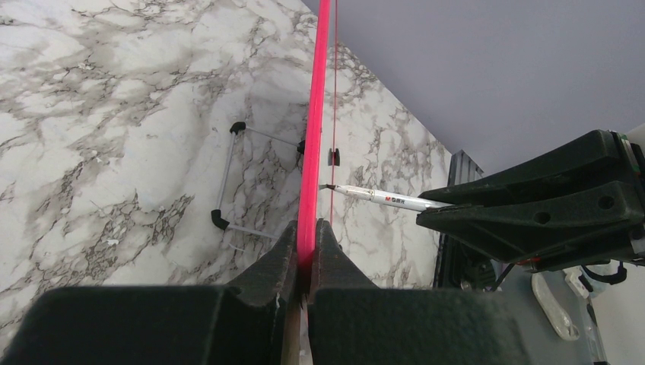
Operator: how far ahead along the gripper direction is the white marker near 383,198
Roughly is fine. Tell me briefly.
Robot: Roughly 7 centimetres ahead of the tips.
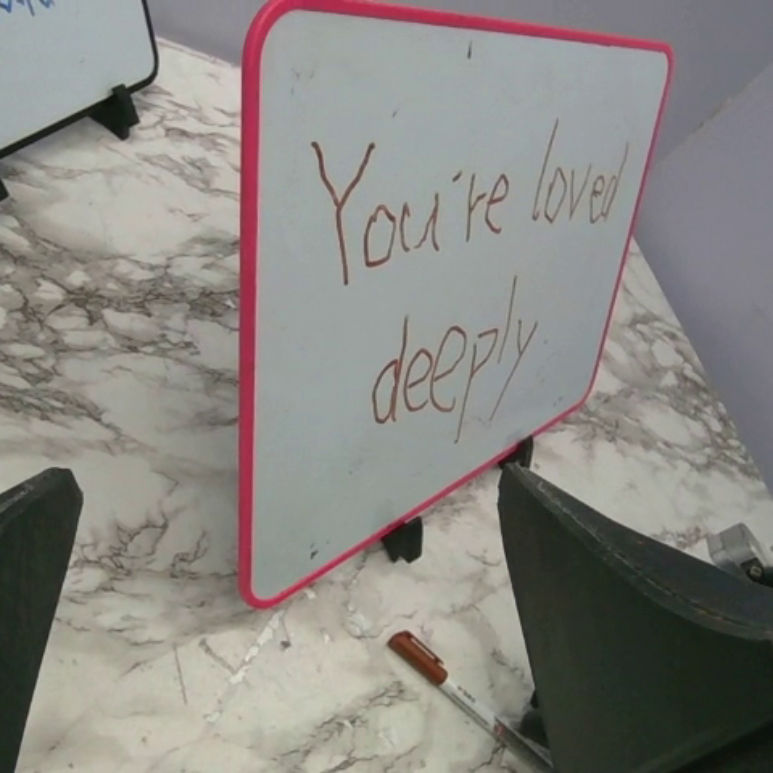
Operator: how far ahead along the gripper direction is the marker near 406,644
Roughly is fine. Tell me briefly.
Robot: Roughly 8 centimetres ahead of the tips.
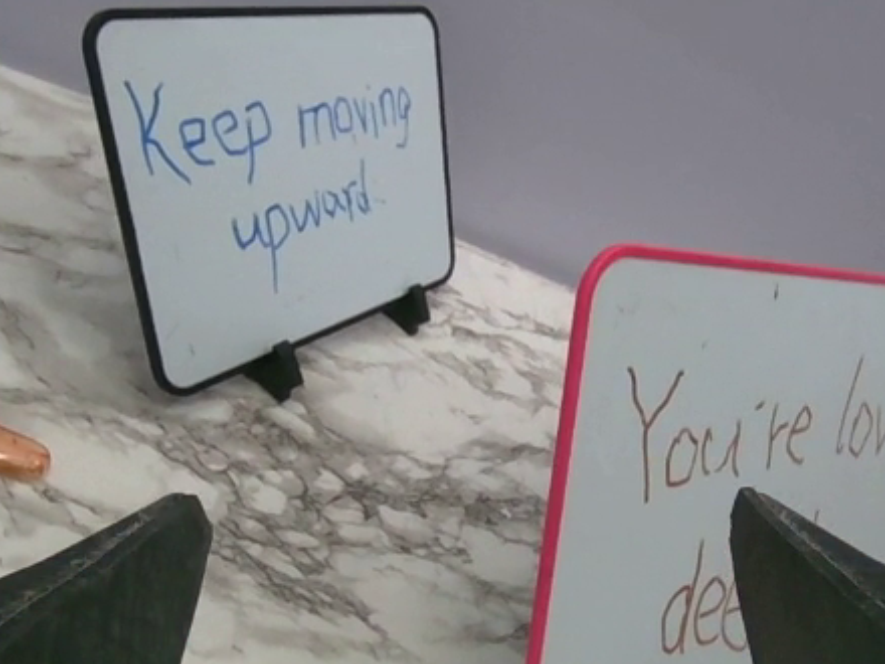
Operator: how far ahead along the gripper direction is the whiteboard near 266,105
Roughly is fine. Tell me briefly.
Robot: Roughly 40 centimetres ahead of the tips.
